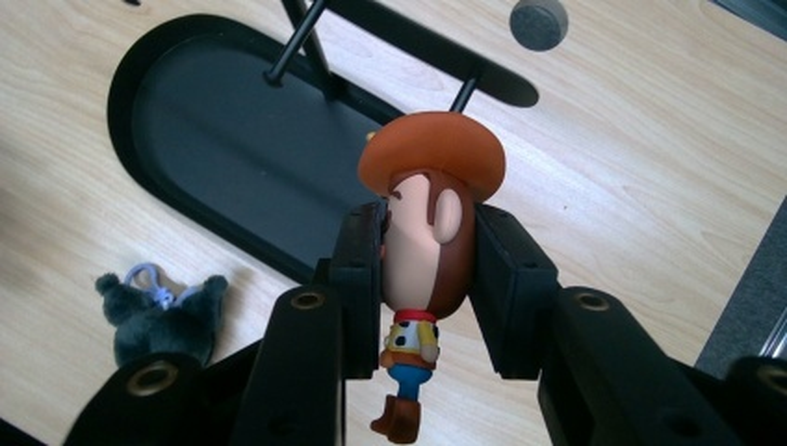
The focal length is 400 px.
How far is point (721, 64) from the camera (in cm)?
33.8
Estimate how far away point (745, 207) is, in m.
0.335
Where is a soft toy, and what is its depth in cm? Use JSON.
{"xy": [166, 322], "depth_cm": 29.7}
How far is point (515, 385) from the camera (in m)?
0.333
